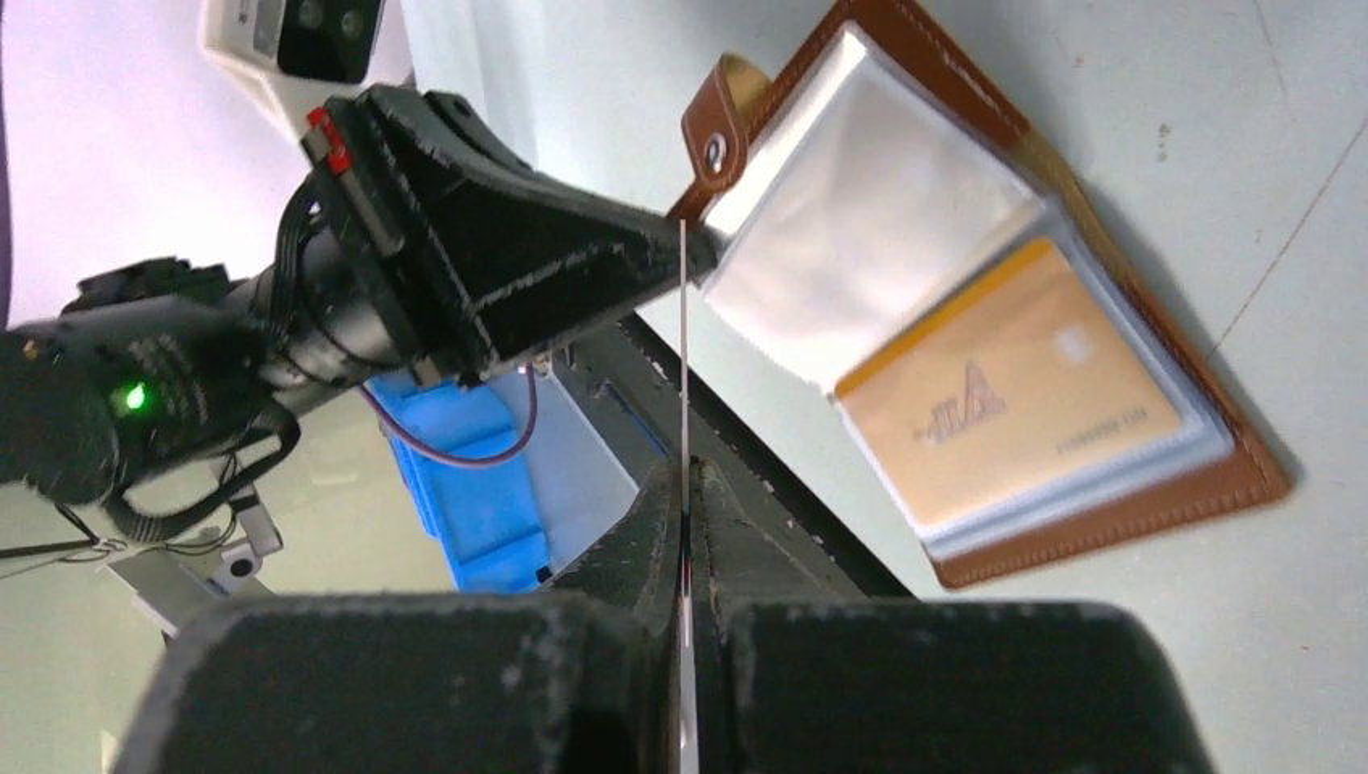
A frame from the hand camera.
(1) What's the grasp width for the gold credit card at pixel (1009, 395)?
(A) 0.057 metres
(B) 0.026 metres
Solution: A
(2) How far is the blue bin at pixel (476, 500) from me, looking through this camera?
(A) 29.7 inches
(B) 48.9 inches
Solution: A
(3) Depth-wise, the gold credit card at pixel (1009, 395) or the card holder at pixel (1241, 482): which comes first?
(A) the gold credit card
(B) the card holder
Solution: B
